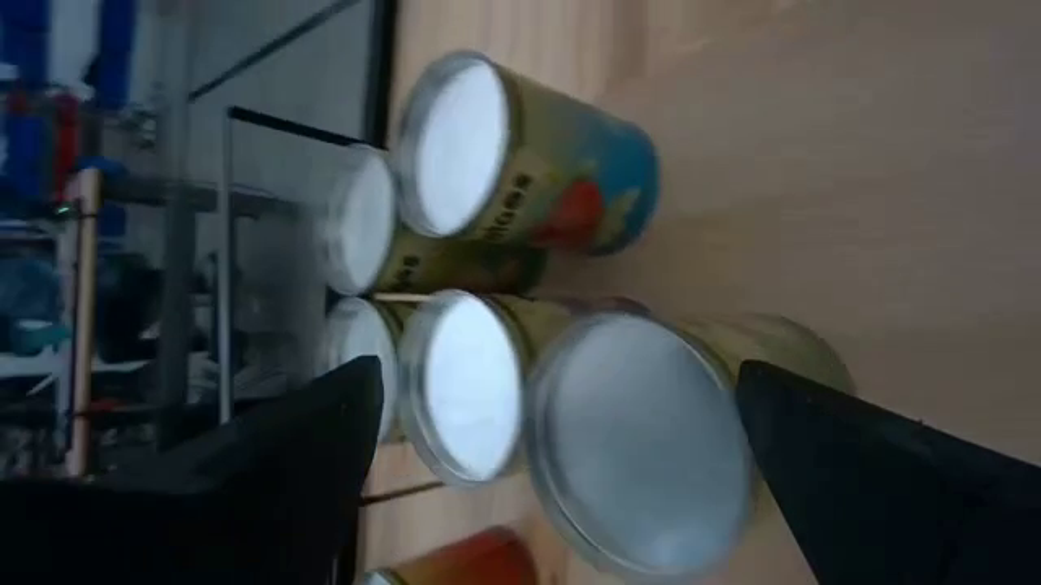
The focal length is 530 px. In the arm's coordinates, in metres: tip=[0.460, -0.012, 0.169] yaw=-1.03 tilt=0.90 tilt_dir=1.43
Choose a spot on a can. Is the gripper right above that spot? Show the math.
Can: pixel (529, 171)
Where the gripper would land: (657, 388)
Error right in the image ~ -0.051 m
Error up in the image ~ 0.075 m
Image right, in the arm's axes = (cos(yaw), sin(yaw)) = (cos(-1.03), sin(-1.03)) = (0.515, -0.857)
Image up, in the arm's axes = (-sin(yaw), cos(yaw)) = (0.857, 0.515)
Move = error right * image right + error up * image up = -0.051 * (0.515, -0.857) + 0.075 * (0.857, 0.515) = (0.038, 0.082) m
Target = tip + move = (0.460, -0.012) + (0.038, 0.082) = (0.498, 0.070) m
Distance to move = sqrt(0.038**2 + 0.082**2) = 0.090 m
Lined up (within 0.02 m)? 0.090 >= 0.02, so no
